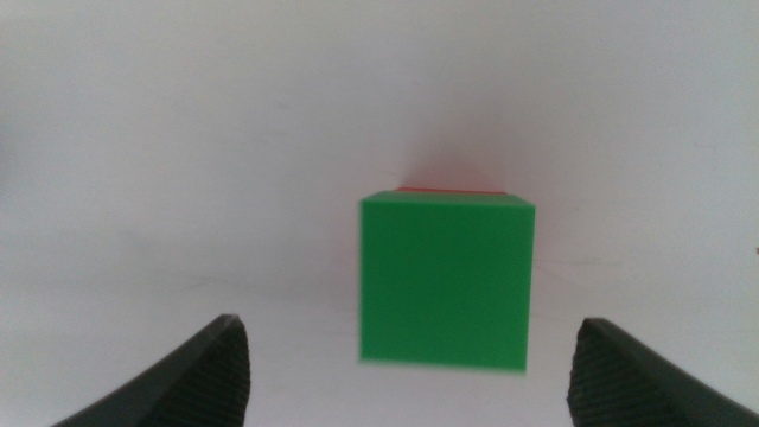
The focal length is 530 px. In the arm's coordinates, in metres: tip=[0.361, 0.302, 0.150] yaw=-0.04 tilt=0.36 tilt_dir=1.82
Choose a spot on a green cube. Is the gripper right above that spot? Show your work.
Green cube: at (445, 279)
Going straight down, the gripper lands at: (410, 334)
Error right in the picture ≈ 0.009 m
Error up in the picture ≈ 0.015 m
Picture right, in the arm's axes = (cos(yaw), sin(yaw)) = (cos(-0.04), sin(-0.04)) = (0.999, -0.040)
Picture up, in the arm's axes = (-sin(yaw), cos(yaw)) = (0.040, 0.999)
Move = error right × picture right + error up × picture up = 0.009 × (0.999, -0.040) + 0.015 × (0.040, 0.999) = (0.010, 0.015) m
Target = tip + move = (0.361, 0.302) + (0.010, 0.015) = (0.371, 0.317) m
Distance to move = √(0.010² + 0.015²) = 0.018 m
Lined up (within 0.02 m)? 0.018 < 0.02, so yes
